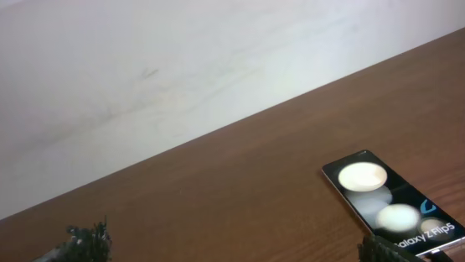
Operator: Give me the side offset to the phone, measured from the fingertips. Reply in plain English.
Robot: 16.6 centimeters to the right to line up with the phone.
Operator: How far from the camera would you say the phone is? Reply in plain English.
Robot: It's roughly 27.7 centimeters from the lens.
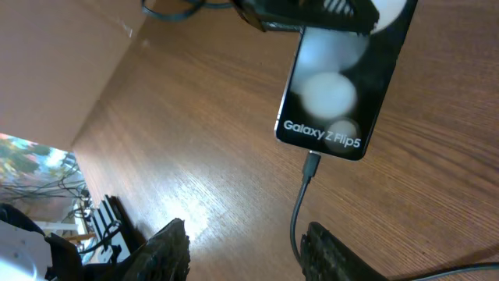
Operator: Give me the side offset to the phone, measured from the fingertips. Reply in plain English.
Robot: 7.3 centimeters to the right to line up with the phone.
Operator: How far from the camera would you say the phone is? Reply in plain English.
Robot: It's roughly 18.8 centimeters from the lens.
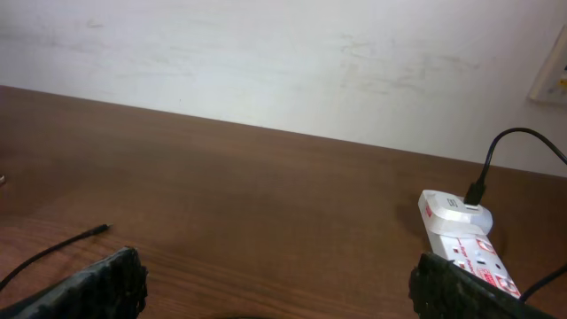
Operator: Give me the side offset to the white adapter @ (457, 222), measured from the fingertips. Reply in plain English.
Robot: 20.0 centimeters to the right to line up with the white adapter @ (457, 222).
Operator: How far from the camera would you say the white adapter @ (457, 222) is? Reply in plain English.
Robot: It's roughly 32.6 centimeters from the lens.
